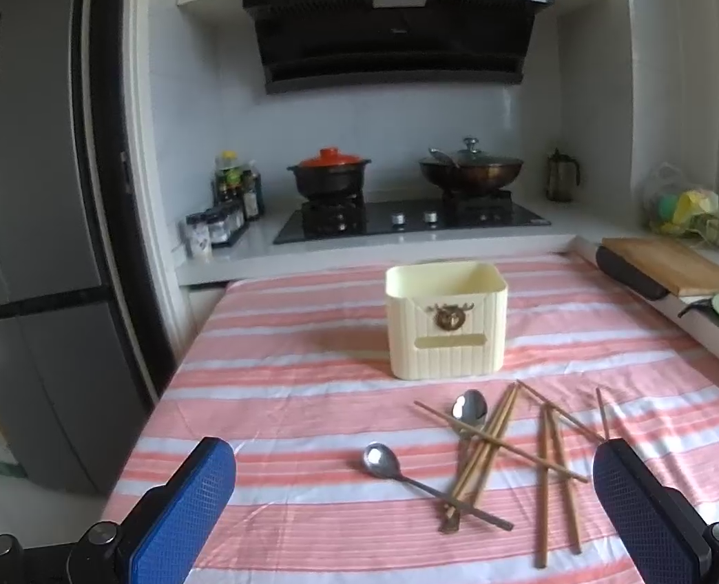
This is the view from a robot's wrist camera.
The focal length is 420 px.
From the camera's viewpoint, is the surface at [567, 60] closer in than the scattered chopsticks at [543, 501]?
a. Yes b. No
b
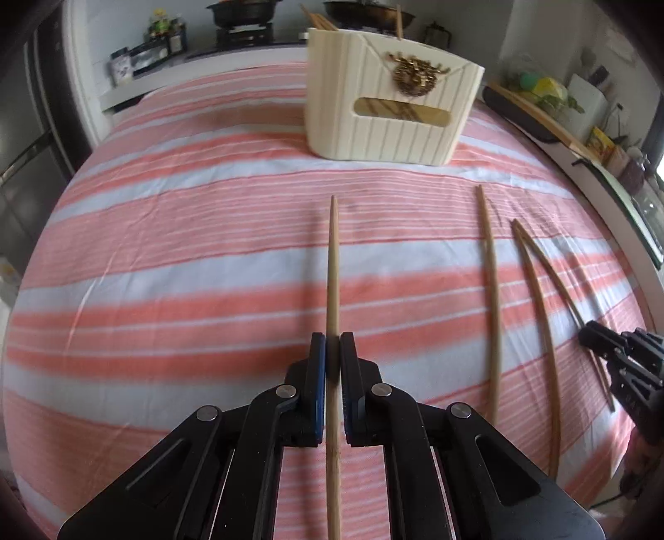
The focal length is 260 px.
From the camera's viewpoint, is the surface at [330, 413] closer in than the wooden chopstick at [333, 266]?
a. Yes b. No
a
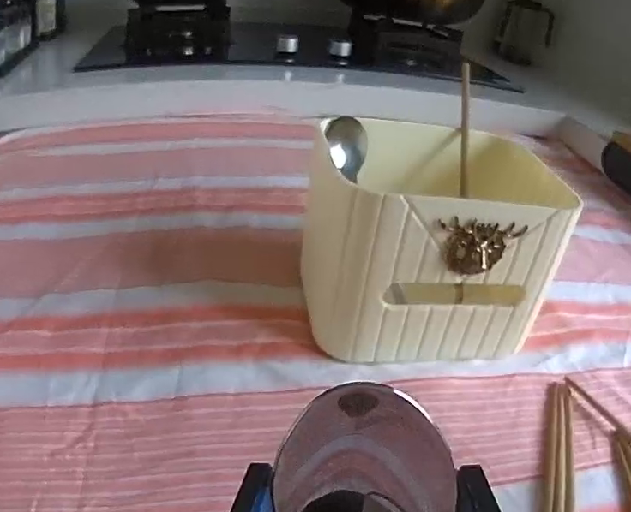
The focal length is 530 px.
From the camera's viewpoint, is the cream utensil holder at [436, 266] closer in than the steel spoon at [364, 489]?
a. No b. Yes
a
